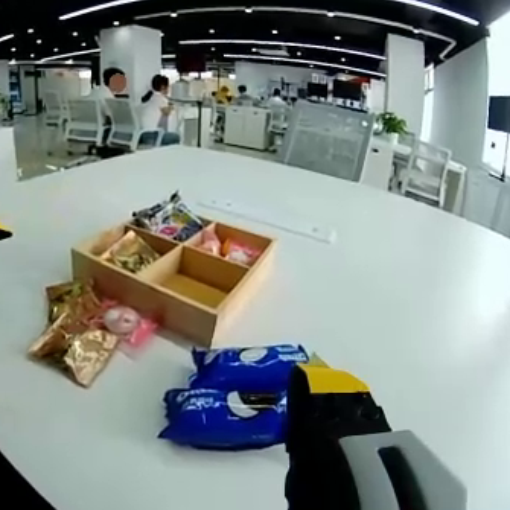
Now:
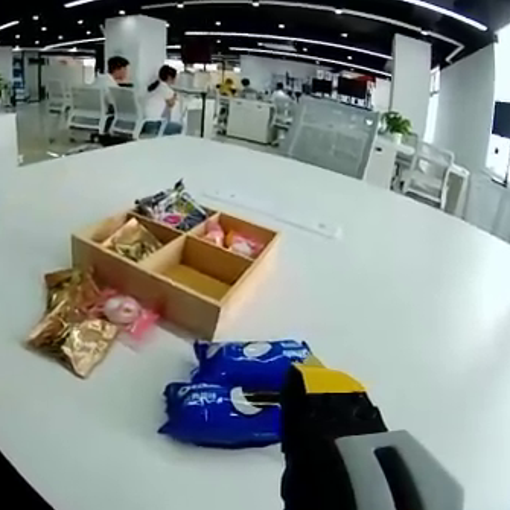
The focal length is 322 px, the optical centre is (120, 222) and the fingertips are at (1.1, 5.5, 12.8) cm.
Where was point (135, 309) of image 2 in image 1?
[134, 319]
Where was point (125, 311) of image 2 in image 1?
[125, 321]
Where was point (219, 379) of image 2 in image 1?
[217, 384]
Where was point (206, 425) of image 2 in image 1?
[204, 428]
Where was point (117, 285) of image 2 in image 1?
[117, 296]
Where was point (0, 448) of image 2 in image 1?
[3, 451]
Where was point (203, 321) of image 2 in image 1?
[200, 329]
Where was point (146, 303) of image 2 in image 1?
[145, 313]
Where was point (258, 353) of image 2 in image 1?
[254, 358]
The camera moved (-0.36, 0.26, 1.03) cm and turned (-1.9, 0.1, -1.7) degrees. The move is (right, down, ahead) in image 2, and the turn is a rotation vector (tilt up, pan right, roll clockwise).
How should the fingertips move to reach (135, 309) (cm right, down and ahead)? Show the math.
Same point in image 1: (134, 319)
Lens distortion: small
Without the rotation = (134, 319) rotated by (1.9, -0.1, 1.7) degrees = (131, 308)
Parallax in x = 131 - 135 = -4 px, too small to triangulate
Depth by eye ≈ 30.9 cm
Right of the camera ≈ 1.5 cm
Down from the camera ≈ 8.6 cm
From the fingertips = (right, down, depth) - fingertips = (1.5, 8.6, 30.9) - (1.1, 5.5, 12.8) = (0.4, 3.1, 18.1) cm
Between the fingers? no
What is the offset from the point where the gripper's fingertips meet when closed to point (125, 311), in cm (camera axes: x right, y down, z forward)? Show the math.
Same point in image 1: (125, 321)
Lens distortion: small
Without the rotation = (125, 321) rotated by (1.9, -0.1, 1.7) degrees = (122, 310)
Parallax in x = 122 - 125 = -3 px, too small to triangulate
Depth by eye ≈ 30.6 cm
Right of the camera ≈ 0.5 cm
Down from the camera ≈ 8.7 cm
From the fingertips = (right, down, depth) - fingertips = (0.5, 8.7, 30.6) - (1.1, 5.5, 12.8) = (-0.6, 3.2, 17.8) cm
Between the fingers? no
